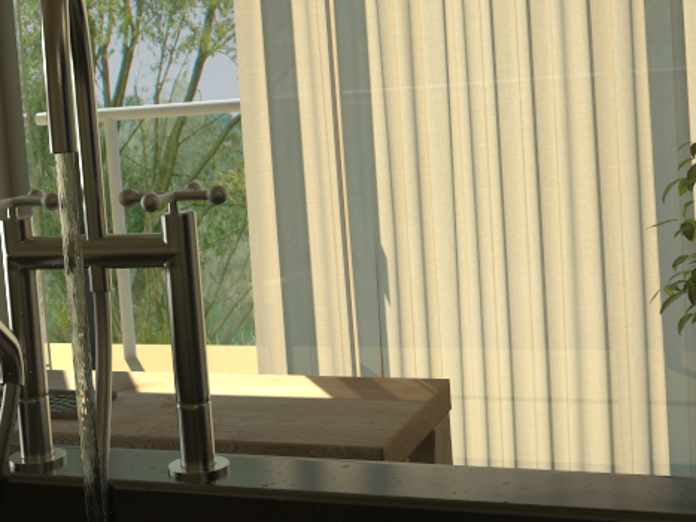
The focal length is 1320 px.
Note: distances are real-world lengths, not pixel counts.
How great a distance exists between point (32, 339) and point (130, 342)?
2.67 meters

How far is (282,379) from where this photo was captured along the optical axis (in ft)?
9.79

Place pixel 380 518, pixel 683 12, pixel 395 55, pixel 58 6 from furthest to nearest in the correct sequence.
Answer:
pixel 395 55 > pixel 683 12 > pixel 380 518 > pixel 58 6

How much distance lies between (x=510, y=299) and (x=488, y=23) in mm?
659

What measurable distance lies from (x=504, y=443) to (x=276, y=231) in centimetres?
77

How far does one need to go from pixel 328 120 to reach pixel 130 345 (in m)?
0.98

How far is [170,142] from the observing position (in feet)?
12.1

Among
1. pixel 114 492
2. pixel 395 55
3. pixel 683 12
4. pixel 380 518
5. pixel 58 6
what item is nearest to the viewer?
pixel 58 6

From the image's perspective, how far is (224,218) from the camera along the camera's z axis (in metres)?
3.67

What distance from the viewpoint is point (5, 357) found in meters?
1.14

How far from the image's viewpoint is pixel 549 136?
124 inches

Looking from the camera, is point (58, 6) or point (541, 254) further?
point (541, 254)

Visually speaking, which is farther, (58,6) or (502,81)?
(502,81)

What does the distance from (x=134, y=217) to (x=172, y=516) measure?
269 centimetres

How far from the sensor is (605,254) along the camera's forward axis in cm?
315

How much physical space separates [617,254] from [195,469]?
7.03ft

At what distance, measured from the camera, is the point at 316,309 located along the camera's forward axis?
3.40 metres

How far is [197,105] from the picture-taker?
143 inches

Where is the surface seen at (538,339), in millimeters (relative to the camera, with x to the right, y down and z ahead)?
(450, 184, 3257)

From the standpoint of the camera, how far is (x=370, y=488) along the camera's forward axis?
109 cm

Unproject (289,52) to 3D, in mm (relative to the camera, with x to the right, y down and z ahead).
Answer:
(-146, -525, 3319)

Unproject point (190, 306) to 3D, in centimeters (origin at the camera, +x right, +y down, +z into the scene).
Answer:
(-13, 4, 112)

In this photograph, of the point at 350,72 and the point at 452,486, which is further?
the point at 350,72
